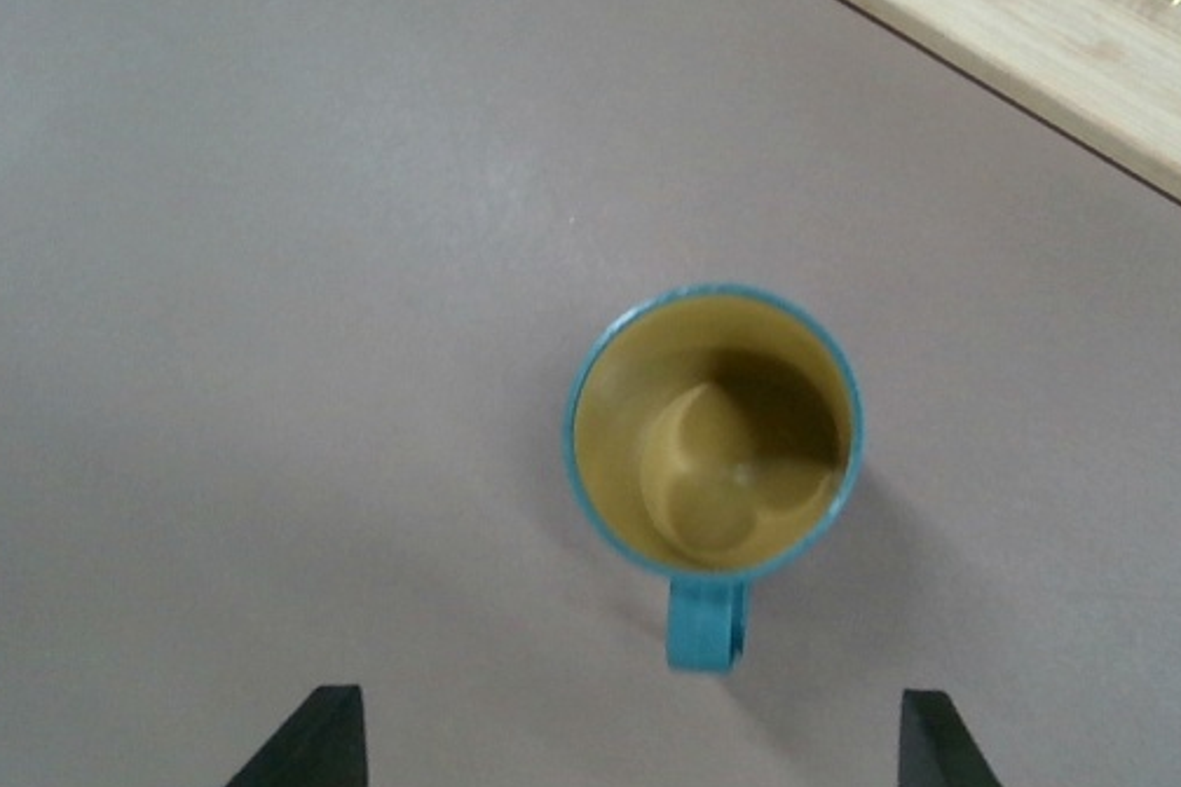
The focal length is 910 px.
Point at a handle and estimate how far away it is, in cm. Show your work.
Position in the image: (711, 605)
Edge pixels: (708, 579), (708, 671)
Size in pixels = 671 - 579 = 92 px
True size ≈ 2.6 cm
Depth = focal length × true size / size in pixels = 910 × 2.6 / 92 = 25.7 cm
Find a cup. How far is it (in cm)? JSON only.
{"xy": [715, 418], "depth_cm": 34.5}
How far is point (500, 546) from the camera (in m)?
0.346
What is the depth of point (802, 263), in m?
0.357
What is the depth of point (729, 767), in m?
0.319
